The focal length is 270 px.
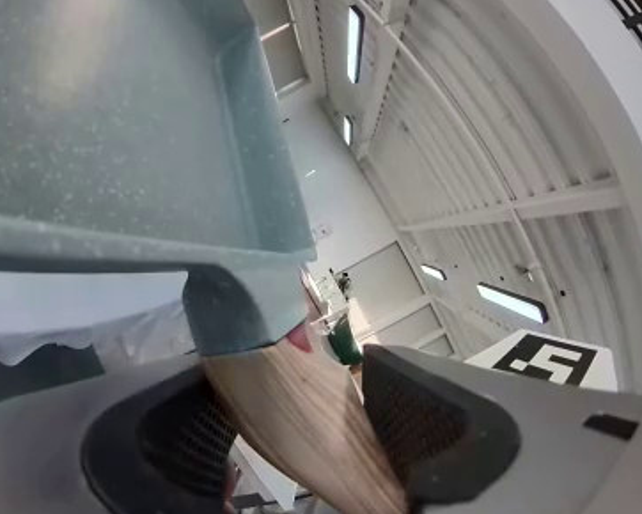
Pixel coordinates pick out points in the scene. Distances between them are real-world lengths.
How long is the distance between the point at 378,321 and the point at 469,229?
347.0 cm

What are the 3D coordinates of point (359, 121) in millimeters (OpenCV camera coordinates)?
(752, -2546, 4637)

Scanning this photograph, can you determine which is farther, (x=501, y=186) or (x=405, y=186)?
(x=405, y=186)

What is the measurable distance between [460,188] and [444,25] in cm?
177.2

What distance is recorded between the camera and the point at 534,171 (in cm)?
162.2

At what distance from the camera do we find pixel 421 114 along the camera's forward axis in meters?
2.639

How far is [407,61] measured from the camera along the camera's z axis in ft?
7.255

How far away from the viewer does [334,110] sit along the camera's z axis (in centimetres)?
545.3

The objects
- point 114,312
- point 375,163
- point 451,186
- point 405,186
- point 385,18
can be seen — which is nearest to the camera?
point 114,312

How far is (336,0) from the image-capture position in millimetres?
2529

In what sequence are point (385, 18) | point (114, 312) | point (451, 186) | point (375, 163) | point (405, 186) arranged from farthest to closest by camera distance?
point (375, 163) > point (405, 186) > point (451, 186) > point (385, 18) > point (114, 312)

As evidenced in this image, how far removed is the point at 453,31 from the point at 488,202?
1.631 m

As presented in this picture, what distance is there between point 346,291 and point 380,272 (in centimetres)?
87.0

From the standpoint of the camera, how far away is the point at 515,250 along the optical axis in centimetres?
241.6

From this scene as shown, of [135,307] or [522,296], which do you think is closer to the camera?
[135,307]

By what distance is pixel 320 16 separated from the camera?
10.661 ft

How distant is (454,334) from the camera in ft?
19.043

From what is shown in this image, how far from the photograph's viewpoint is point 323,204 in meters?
5.909

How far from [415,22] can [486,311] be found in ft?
13.140

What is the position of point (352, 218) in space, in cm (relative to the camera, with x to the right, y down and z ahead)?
(69.7, -84.4, 590.7)

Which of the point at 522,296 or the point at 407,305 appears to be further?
the point at 407,305

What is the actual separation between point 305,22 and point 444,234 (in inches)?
162.06

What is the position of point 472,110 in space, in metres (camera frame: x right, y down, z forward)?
(1.280, -1.172, 1.868)
